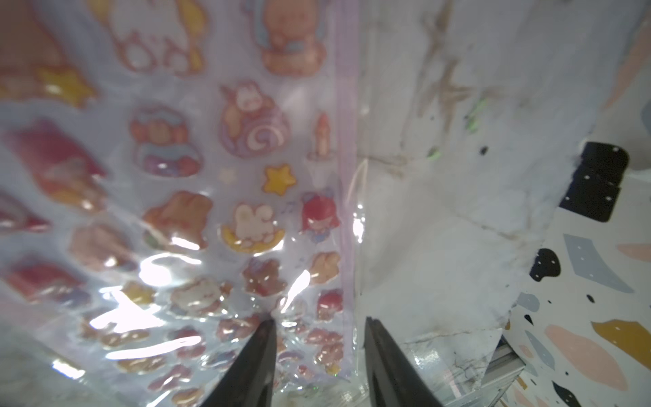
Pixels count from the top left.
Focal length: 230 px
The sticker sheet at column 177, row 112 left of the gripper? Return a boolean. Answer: true
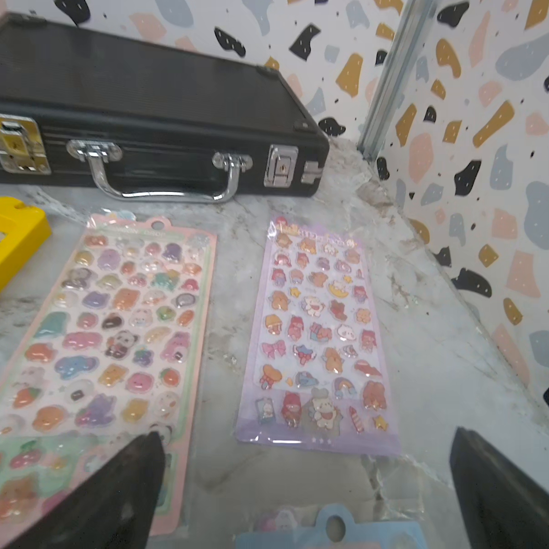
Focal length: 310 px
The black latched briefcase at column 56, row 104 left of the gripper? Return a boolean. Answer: true
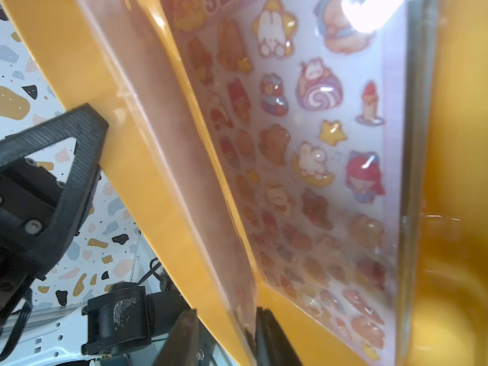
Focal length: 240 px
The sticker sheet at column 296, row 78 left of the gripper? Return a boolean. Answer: false
